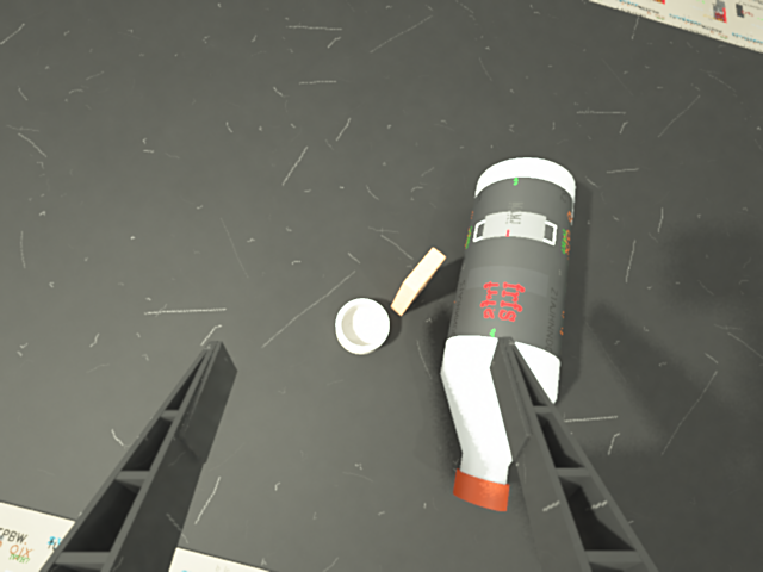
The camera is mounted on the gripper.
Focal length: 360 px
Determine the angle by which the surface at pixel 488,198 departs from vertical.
roughly 27 degrees

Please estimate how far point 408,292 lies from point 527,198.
roughly 10.0 cm

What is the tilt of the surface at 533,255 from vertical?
roughly 86 degrees

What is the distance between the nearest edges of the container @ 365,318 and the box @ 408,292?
roughly 0.9 cm

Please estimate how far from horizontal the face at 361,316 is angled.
roughly 0 degrees

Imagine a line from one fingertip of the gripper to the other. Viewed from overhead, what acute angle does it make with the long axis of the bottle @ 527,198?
roughly 75 degrees

